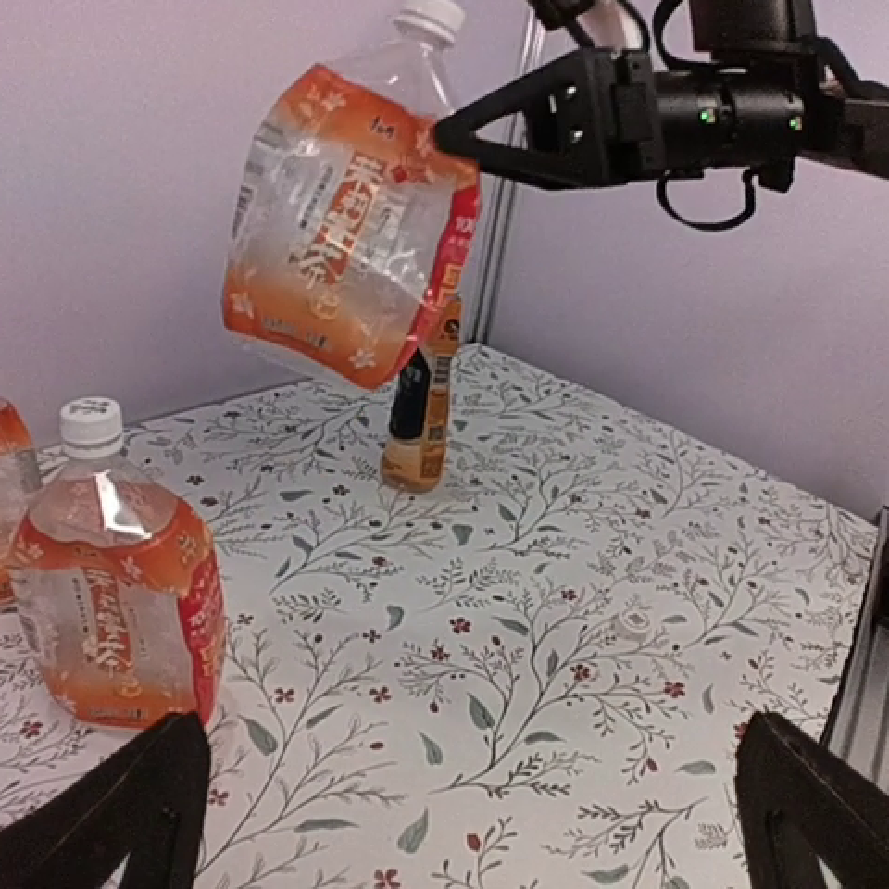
Which side edge, right or left, could the white cap seen at (91, 421) reach with the shorter sideways trip?
(A) left
(B) right
-> A
Swinging the camera right or left would put the white cap seen at (91, 421) farther from the centre of view. Which is it?
(A) right
(B) left
-> A
